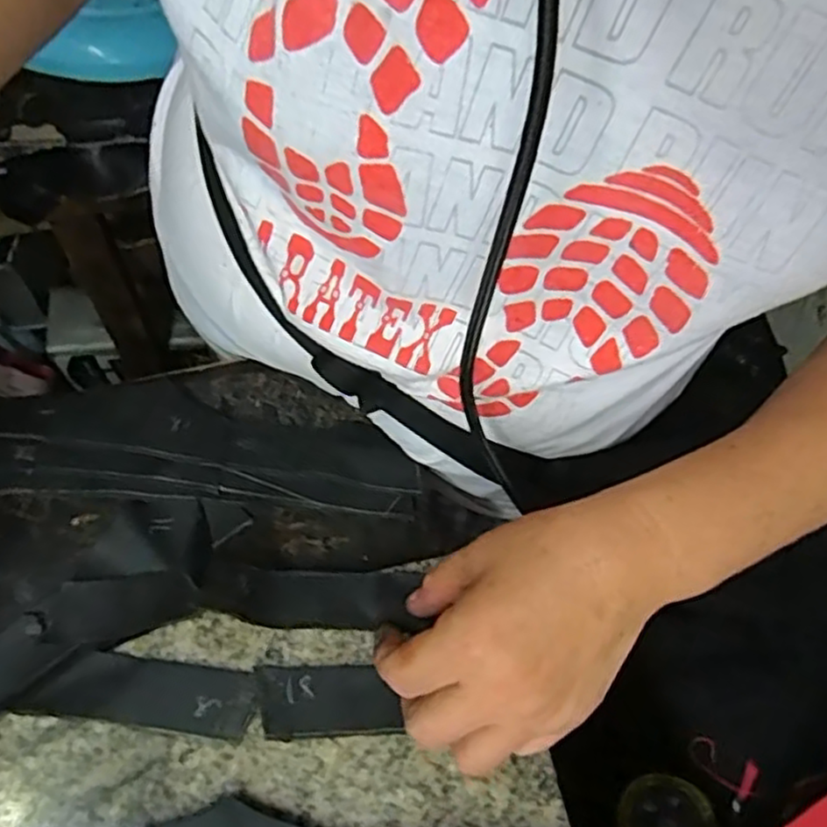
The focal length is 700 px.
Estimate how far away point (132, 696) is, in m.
0.311
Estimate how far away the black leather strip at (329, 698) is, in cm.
32.1
